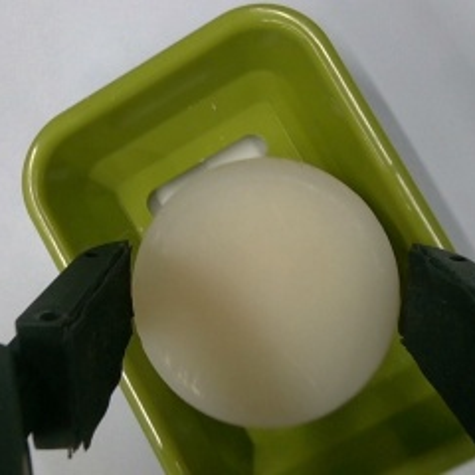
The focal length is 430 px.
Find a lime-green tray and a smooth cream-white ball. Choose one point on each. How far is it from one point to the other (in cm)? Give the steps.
Lime-green tray: pixel (250, 80), depth ≈ 12.9 cm
Smooth cream-white ball: pixel (268, 293), depth ≈ 9.8 cm
Offset in the image plane ≈ 6.0 cm
Depth offset = 12.9 − 9.8 = 3.1 cm
Total distance = √(offset in the image plane² + depth offset²) = √(6.0² + 3.1²) = 6.8 cm
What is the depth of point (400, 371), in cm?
12.9
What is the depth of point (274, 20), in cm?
10.9
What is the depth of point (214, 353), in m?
0.10
